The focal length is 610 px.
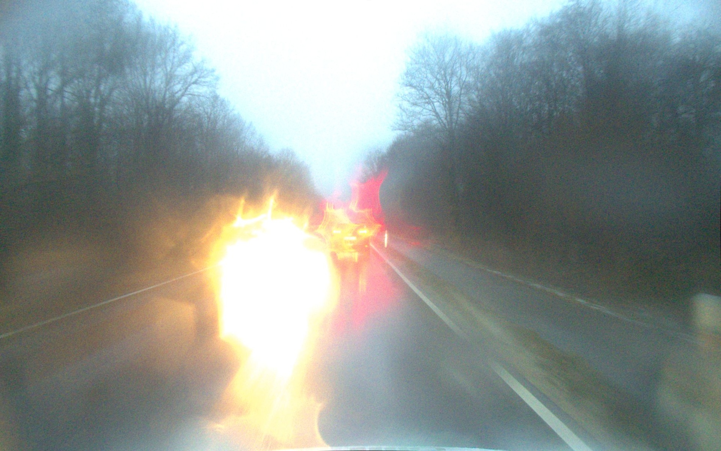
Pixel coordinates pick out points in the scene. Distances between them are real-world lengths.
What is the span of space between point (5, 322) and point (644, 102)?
18.9 metres

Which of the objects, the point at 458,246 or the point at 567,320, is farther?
the point at 458,246

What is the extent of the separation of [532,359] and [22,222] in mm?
17005

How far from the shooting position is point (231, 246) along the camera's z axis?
173 ft

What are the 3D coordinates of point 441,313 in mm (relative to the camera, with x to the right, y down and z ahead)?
(1318, 1542, 10688)

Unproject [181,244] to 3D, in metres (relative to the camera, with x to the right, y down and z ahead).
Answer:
(-11.98, 1.37, 39.36)

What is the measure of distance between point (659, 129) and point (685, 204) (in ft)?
23.7

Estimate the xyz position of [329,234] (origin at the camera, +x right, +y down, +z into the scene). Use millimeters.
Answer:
(-1527, 496, 25346)

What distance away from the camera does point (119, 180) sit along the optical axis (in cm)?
2795

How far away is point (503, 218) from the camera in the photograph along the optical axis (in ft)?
117

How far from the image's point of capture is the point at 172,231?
34.0 meters

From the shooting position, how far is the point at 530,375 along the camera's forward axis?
264 inches

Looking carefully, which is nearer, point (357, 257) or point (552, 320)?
point (552, 320)

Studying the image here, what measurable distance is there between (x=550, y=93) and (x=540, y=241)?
255 inches

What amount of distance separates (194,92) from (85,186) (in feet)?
60.6

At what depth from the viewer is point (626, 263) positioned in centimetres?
1919

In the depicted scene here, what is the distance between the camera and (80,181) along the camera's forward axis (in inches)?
958

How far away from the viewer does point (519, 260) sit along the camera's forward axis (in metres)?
31.0

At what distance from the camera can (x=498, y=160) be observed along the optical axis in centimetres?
3504

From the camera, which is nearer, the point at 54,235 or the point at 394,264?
the point at 394,264

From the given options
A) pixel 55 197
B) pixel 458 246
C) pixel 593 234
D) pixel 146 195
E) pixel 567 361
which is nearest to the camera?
pixel 567 361

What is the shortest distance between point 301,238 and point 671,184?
652 inches

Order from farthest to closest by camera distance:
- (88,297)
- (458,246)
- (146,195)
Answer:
(458,246) → (146,195) → (88,297)
